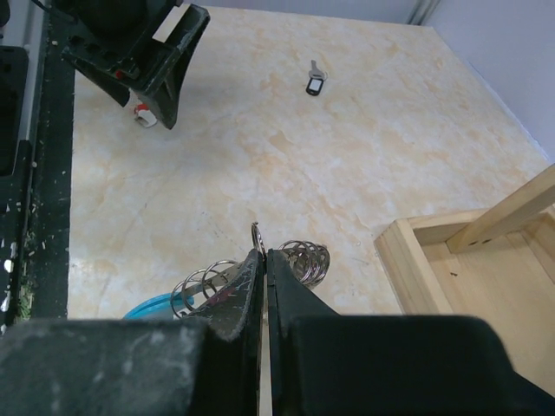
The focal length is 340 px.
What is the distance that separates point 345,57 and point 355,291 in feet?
1.420

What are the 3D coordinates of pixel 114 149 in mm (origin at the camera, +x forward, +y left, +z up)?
(379, 182, 69)

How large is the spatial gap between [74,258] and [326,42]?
53.9 centimetres

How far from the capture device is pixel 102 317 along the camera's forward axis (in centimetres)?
28.4

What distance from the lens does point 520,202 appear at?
1.042 ft

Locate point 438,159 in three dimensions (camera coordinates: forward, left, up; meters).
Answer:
(0.502, -0.239, 0.077)

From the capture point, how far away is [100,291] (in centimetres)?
29.5

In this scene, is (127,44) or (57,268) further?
(57,268)

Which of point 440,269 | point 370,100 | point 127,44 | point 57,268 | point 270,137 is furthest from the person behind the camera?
point 370,100

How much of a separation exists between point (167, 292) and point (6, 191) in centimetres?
18.6

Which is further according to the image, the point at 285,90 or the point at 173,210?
the point at 285,90

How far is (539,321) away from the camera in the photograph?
0.378 m

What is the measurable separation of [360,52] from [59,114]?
0.499 meters

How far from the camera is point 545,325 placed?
37.7 cm

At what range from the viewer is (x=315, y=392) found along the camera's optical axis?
31 mm

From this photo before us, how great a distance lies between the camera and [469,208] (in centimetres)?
46.0

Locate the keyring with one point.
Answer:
(306, 260)

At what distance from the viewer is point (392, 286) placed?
36.2 cm
